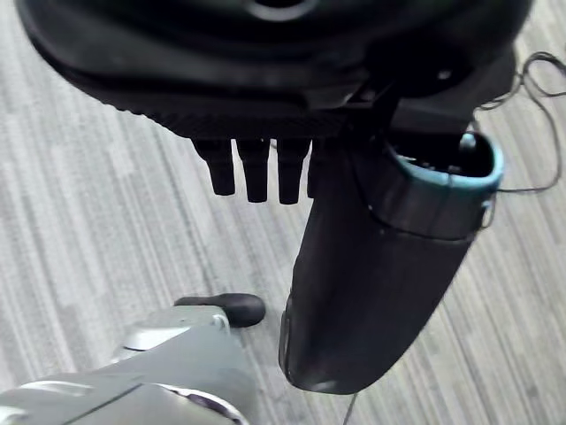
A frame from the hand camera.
is the spot at (174, 181) further away than 1000 mm from cam
(A) No (B) Yes
A
Depth to the spot at (455, 408), please.
(A) 1123 mm (B) 618 mm
B
Which of these is closer to the viewer: the spot at (76, 384) or the spot at (119, 152)?
(A) the spot at (119, 152) (B) the spot at (76, 384)
B
How far away does the spot at (522, 403) sit from the point where this was shot?
(A) 1870 mm (B) 1312 mm (C) 920 mm (D) 645 mm
D
Check whether the distance from the camera to the spot at (57, 286) is below 870 mm.
(A) No (B) Yes
B
Could you work out the distance between the spot at (430, 388) and the spot at (455, 408)?
(A) 165 mm (B) 345 mm (C) 721 mm (D) 79 mm
D
